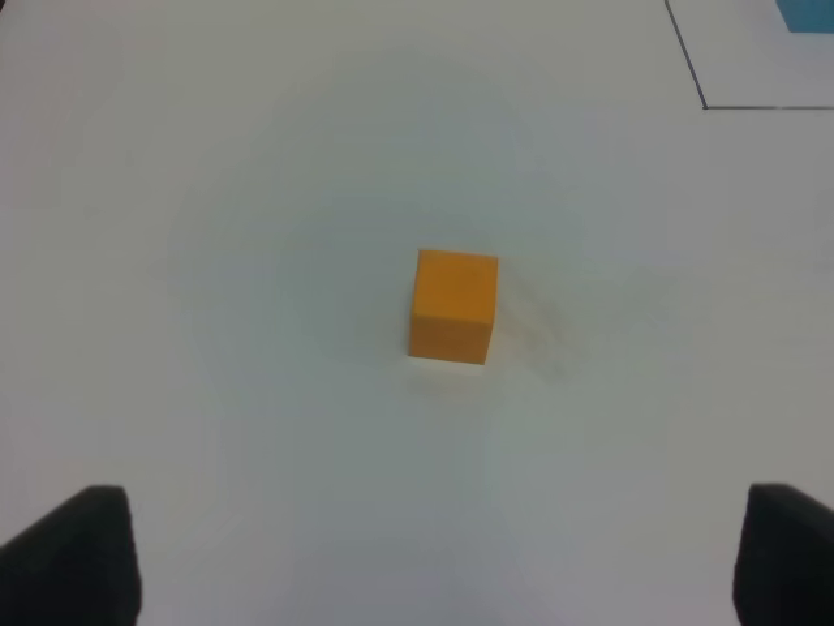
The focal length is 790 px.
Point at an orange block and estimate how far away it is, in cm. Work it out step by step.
Pixel: (456, 283)
Endpoints: (447, 359), (459, 254)
Apparent size = √((459 - 447)² + (359 - 254)²) = 106 px
Physical size ≈ 5.4 cm
Distance from the camera = focal length · physical size / apparent size = 790 · 5.4 / 106 = 40.2 cm
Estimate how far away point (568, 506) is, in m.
0.364
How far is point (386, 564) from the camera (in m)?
0.348
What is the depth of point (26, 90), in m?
0.520
